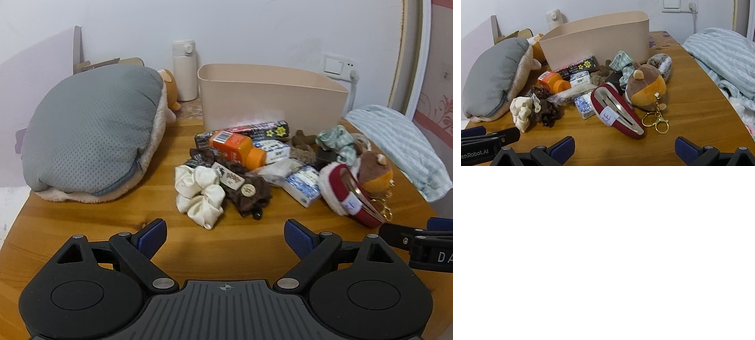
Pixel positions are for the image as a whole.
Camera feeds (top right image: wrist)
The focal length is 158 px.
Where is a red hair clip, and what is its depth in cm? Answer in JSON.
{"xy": [617, 112], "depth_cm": 23.3}
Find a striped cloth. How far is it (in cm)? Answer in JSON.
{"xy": [732, 62], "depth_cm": 36.2}
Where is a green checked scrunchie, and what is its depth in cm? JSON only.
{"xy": [623, 65], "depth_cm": 28.4}
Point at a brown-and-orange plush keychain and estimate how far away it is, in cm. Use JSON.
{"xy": [646, 84], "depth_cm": 22.1}
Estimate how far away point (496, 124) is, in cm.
29.1
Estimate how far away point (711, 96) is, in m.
0.279
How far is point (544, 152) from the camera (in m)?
0.086
